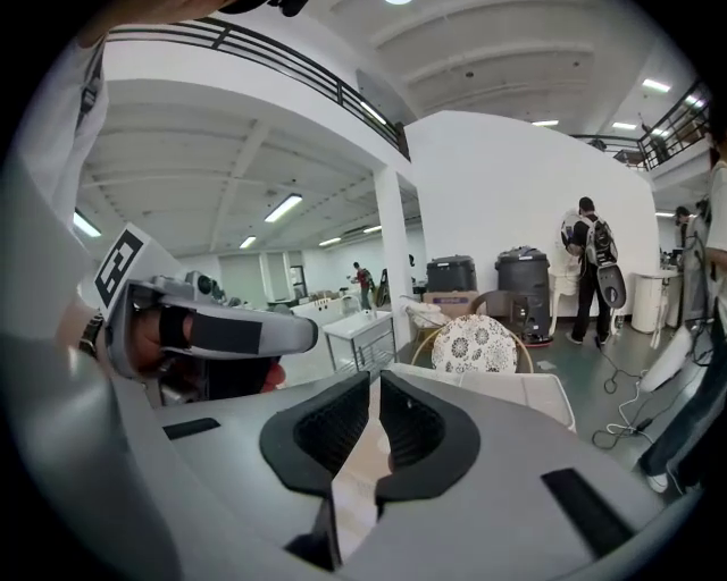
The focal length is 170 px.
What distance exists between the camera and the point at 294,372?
91.88 inches

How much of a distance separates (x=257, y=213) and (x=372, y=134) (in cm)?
275.6

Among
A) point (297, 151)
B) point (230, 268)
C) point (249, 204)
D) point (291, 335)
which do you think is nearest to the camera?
point (291, 335)

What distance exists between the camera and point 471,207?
6.990 ft

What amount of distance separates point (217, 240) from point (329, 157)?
12.495ft

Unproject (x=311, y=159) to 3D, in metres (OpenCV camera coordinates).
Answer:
(-0.754, -1.707, 1.882)

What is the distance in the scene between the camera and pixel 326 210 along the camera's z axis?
3.771 meters

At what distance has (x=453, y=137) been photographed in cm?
204.3

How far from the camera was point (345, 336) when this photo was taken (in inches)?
61.95

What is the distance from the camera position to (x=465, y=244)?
2.278 m

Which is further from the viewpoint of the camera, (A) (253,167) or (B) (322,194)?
(B) (322,194)

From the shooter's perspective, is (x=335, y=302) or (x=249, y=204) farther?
(x=335, y=302)

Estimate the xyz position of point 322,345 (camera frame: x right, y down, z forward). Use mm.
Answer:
(-931, 1120, 3239)

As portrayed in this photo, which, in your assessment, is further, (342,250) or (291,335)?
(342,250)

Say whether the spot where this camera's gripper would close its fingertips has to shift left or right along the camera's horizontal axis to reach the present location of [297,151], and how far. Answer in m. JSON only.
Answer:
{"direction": "left", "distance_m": 0.863}

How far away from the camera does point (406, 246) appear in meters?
2.134

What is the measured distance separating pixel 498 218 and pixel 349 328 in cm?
240.7

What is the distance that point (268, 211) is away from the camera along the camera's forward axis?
3098 millimetres

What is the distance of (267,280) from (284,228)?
1832 mm

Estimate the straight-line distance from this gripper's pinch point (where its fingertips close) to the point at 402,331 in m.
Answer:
2.200

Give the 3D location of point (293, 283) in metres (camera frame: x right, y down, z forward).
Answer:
(-2.450, -0.192, 5.301)

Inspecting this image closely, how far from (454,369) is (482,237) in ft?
6.930

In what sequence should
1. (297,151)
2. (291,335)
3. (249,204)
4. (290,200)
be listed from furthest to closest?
1. (249,204)
2. (290,200)
3. (297,151)
4. (291,335)

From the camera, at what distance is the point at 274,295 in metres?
5.200

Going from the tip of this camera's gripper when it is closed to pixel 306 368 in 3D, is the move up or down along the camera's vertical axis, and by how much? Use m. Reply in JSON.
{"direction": "down", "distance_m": 1.185}

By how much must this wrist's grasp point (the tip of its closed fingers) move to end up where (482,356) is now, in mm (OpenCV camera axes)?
(543, 270, 592)

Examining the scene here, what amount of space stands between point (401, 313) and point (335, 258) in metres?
4.507
